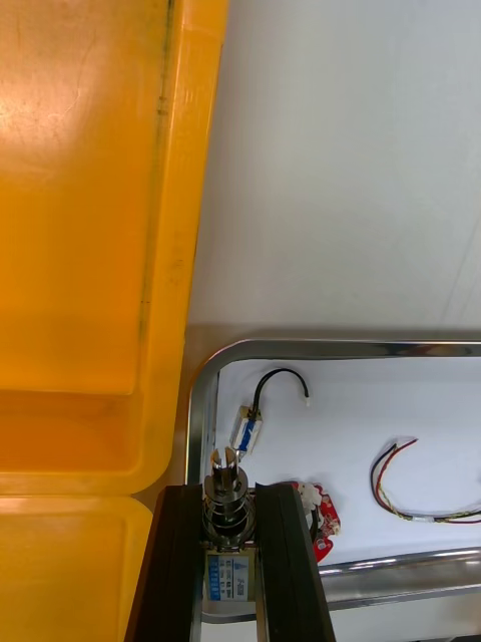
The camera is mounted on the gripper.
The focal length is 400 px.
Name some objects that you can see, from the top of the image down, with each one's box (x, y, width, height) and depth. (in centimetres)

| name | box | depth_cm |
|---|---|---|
| yellow plastic bin | [0, 0, 226, 642] | 20.1 |
| metal tray | [185, 339, 296, 284] | 34.8 |
| small motor with black cable | [230, 368, 80, 92] | 27.2 |
| red and black wire | [370, 438, 111, 87] | 32.3 |
| red plastic wrapper | [293, 482, 48, 82] | 31.6 |

